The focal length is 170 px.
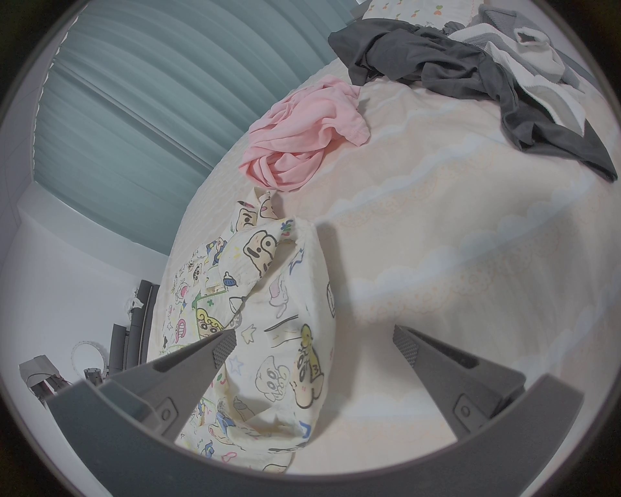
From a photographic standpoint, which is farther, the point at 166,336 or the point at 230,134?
the point at 230,134

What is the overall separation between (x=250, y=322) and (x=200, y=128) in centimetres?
148.2

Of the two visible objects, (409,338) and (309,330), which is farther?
(309,330)

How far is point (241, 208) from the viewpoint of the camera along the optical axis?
0.196 metres

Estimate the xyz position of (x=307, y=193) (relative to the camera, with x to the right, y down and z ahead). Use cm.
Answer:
(-0.3, -6.8, 20.1)

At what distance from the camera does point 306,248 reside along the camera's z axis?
0.120 m

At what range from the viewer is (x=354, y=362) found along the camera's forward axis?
92 millimetres

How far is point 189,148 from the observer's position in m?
1.044

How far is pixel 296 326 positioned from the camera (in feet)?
0.393

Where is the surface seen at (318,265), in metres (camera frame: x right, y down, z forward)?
(0.006, 0.012, 0.114)

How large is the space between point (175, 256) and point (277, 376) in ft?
2.883

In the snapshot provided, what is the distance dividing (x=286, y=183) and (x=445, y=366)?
229 millimetres

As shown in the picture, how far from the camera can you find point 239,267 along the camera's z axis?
160 millimetres

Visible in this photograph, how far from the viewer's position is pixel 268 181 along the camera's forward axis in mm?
210

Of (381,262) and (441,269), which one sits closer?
(441,269)

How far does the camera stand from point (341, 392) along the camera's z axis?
0.284 ft

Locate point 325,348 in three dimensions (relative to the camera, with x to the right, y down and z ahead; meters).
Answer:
(0.009, 0.059, 0.089)

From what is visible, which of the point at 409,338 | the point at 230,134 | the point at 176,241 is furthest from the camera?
the point at 230,134

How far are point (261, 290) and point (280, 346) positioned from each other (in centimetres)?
6.3

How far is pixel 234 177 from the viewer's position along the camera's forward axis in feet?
1.612

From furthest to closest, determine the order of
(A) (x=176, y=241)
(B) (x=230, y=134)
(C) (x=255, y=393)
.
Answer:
(B) (x=230, y=134), (A) (x=176, y=241), (C) (x=255, y=393)

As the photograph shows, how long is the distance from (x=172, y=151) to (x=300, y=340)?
5.480 feet

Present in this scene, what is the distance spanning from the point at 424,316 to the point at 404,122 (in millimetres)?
196
